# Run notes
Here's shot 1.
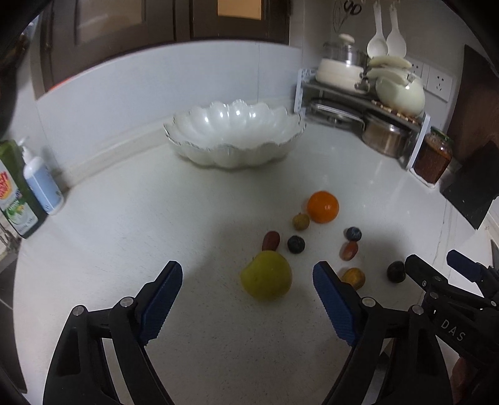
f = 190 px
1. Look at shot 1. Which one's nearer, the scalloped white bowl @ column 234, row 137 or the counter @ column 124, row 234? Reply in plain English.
The counter sits closer.
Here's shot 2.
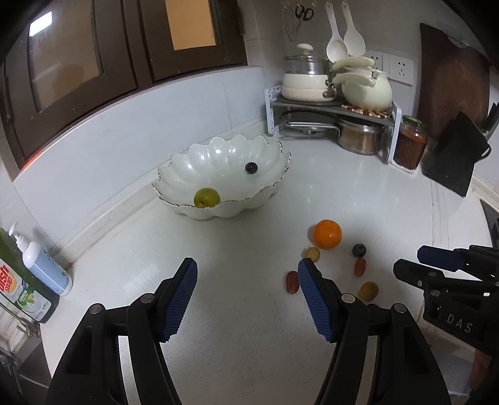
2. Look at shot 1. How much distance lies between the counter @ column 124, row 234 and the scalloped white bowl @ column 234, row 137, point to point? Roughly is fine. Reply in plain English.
~31 cm
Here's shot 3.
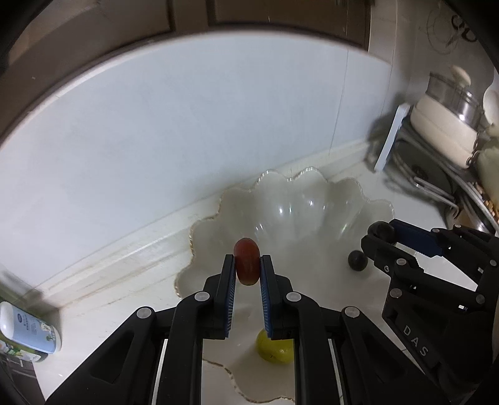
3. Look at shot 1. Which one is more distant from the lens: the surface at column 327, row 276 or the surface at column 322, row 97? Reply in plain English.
The surface at column 322, row 97, it's more distant.
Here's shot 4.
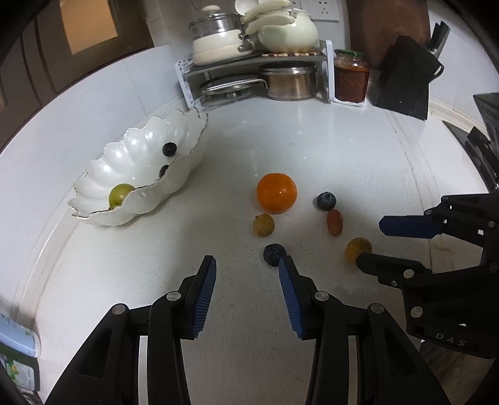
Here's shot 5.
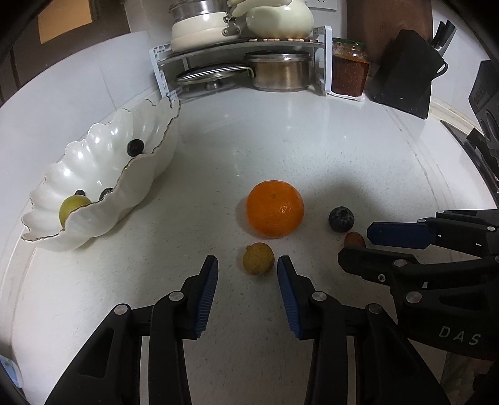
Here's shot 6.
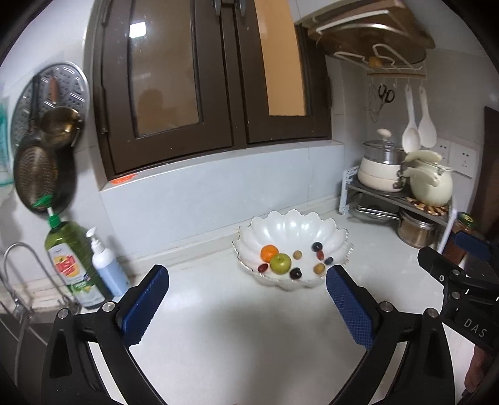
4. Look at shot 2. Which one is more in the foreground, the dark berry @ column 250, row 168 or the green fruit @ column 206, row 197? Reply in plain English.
The nearer one is the green fruit.
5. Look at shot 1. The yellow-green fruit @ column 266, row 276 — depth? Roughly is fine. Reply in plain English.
Depth: 16 cm.
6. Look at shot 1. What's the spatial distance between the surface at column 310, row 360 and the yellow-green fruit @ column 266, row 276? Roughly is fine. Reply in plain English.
About 10 cm apart.
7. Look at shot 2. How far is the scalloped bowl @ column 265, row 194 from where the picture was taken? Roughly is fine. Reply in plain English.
Approximately 30 cm.
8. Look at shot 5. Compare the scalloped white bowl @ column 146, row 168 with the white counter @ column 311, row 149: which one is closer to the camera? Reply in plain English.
The scalloped white bowl is in front.
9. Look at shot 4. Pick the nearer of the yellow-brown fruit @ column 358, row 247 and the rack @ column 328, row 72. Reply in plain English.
Should be the yellow-brown fruit.
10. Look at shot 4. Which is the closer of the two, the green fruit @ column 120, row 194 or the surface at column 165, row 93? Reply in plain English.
The green fruit @ column 120, row 194 is nearer.
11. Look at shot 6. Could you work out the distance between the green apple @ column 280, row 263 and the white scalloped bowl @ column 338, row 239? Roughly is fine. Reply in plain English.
Close to 17 cm.
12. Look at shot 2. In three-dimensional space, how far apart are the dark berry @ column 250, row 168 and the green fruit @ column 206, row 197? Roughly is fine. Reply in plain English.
Approximately 14 cm.
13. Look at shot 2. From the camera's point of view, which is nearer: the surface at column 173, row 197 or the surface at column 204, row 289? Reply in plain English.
The surface at column 204, row 289 sits closer.
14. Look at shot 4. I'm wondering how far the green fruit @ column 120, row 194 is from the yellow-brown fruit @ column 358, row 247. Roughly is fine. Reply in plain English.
It comes to 29 cm.
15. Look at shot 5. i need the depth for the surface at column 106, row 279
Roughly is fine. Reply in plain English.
Its depth is about 14 cm.
